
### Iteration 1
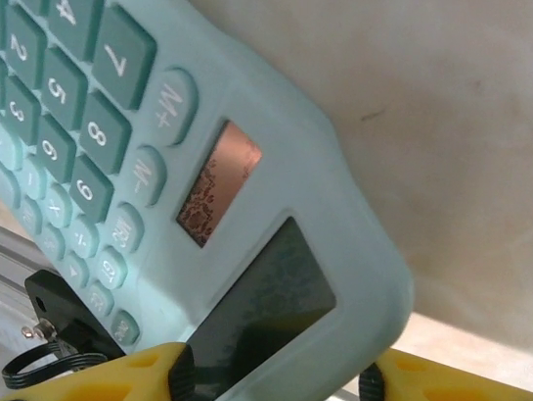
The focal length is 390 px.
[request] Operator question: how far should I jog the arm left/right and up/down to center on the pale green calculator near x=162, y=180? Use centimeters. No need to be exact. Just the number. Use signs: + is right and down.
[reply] [-3, -4]

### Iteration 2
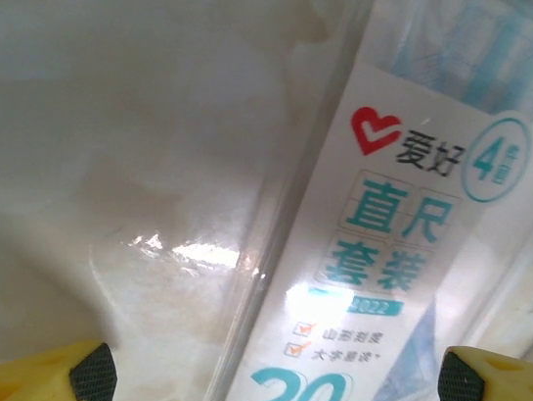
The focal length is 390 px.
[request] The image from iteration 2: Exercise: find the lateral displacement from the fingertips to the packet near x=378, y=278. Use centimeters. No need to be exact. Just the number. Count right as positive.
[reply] 3
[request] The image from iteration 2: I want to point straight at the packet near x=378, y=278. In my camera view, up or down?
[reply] up
